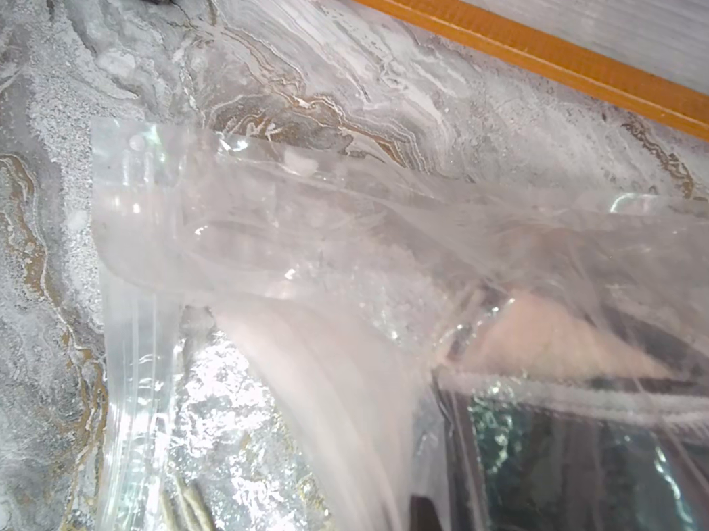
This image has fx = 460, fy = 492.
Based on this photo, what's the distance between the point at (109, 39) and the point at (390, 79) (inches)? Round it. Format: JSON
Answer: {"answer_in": 7}
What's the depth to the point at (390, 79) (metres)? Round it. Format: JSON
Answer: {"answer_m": 0.27}
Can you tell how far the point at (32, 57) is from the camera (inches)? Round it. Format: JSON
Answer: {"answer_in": 12}
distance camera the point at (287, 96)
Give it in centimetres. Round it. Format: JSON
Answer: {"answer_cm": 27}
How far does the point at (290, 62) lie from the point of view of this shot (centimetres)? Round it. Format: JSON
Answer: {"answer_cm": 28}
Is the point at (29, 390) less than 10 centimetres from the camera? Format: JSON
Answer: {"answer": false}
